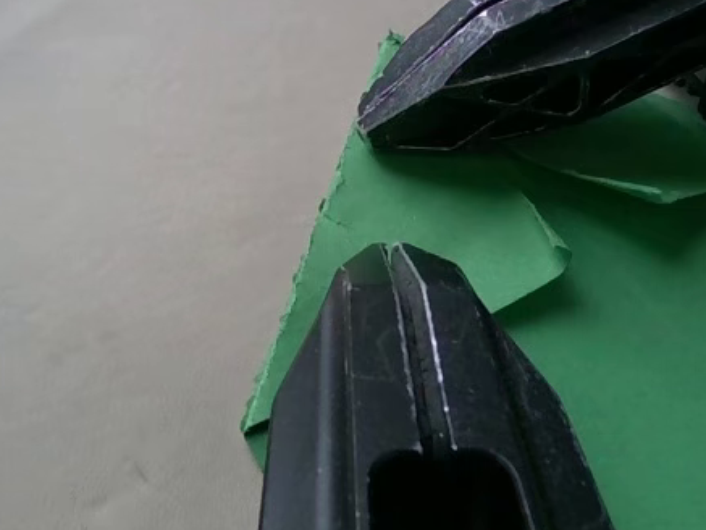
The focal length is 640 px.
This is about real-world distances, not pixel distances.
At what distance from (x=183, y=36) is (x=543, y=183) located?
99 millimetres

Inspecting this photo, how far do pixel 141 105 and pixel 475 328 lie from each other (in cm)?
10.6

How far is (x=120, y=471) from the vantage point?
97mm

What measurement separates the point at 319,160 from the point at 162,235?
3.5 cm

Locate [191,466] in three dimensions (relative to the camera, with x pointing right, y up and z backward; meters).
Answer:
(-0.025, -0.030, -0.098)

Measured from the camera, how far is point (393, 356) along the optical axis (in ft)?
0.223

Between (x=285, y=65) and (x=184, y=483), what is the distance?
10.0cm

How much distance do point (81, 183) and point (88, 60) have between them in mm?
42

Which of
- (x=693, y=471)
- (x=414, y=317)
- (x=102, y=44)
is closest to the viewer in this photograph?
(x=414, y=317)

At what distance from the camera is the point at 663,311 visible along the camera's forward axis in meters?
0.118

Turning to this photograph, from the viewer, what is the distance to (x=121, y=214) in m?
0.125

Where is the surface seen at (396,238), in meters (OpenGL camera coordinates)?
(0.007, 0.005, -0.109)

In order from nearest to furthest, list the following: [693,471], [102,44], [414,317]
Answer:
[414,317] → [693,471] → [102,44]

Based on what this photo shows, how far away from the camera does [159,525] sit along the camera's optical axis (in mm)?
93

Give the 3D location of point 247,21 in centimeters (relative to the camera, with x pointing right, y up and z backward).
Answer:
(-2.8, 6.5, -16.5)

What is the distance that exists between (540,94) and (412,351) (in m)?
0.060

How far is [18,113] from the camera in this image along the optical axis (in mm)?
140

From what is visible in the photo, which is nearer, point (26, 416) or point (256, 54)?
point (26, 416)

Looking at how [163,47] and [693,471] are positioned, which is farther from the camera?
[163,47]

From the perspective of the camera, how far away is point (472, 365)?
6.6cm

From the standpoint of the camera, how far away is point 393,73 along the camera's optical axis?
4.72 inches

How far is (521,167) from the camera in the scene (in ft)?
0.404
